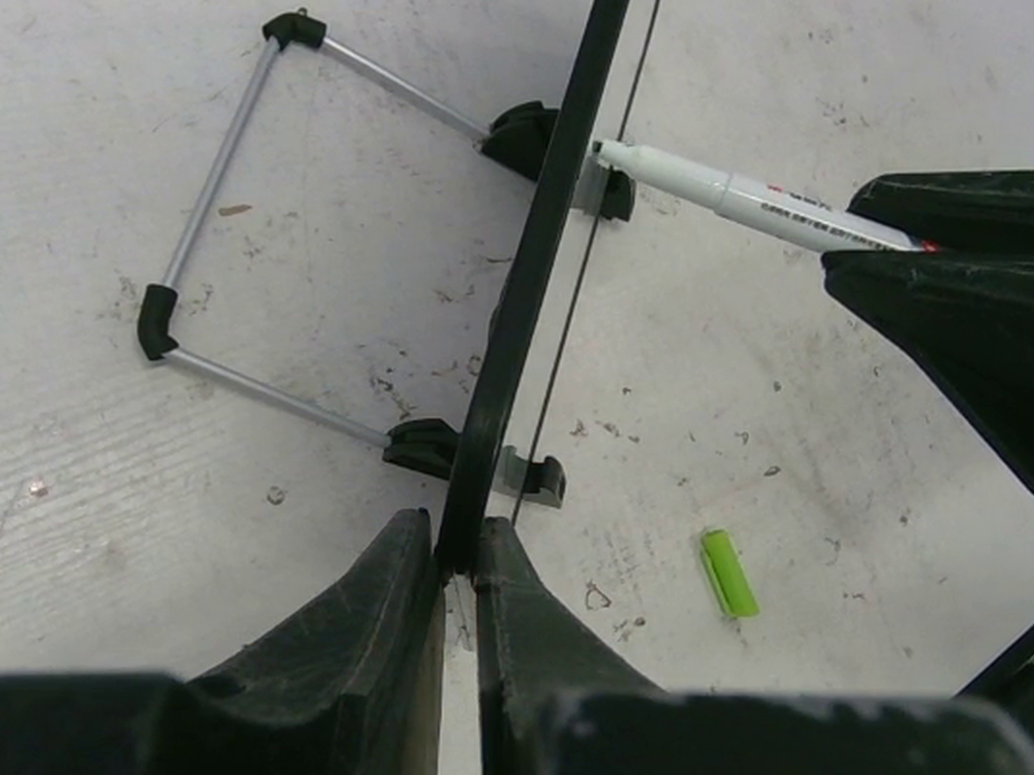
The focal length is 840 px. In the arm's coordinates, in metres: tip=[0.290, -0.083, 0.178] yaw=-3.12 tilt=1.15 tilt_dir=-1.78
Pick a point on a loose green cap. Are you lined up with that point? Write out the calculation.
Loose green cap: pixel (726, 573)
Going straight down, the gripper lands at: (261, 572)
Gap right in the picture ≈ 0.209 m
Gap up in the picture ≈ 0.005 m
Picture right, in the arm's axes = (cos(yaw), sin(yaw)) = (cos(-3.12), sin(-3.12)) = (-1.000, -0.022)
Picture up, in the arm's axes = (-sin(yaw), cos(yaw)) = (0.022, -1.000)
Move = gap right · picture right + gap up · picture up = 0.209 · (-1.000, -0.022) + 0.005 · (0.022, -1.000) = (-0.209, -0.010) m
Goal = tip + move = (0.290, -0.083) + (-0.209, -0.010) = (0.081, -0.093) m
Distance to move = √((-0.209)² + (-0.010)²) = 0.209 m
Lined up (within 0.02 m)? 0.209 ≥ 0.02, so no
